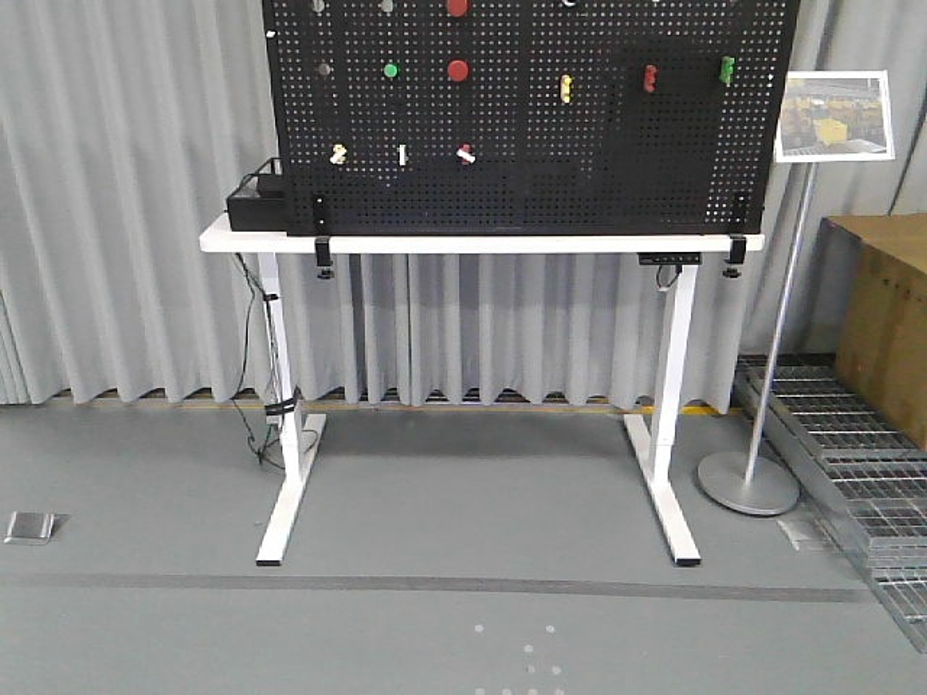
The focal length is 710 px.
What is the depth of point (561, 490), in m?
2.064
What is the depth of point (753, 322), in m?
2.556
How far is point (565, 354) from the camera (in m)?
2.401
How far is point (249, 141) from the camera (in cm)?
216.9
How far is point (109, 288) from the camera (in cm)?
234.3
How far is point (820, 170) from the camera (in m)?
2.212
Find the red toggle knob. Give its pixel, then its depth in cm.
(651, 71), 134.8 cm
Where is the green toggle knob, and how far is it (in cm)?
(727, 62), 133.9 cm
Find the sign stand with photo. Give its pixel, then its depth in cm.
(826, 115), 164.4 cm
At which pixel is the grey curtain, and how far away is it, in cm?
(126, 126), 209.8 cm
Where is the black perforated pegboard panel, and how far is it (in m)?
(413, 118), 1.373 m
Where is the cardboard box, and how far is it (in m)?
(874, 265), 2.007 m
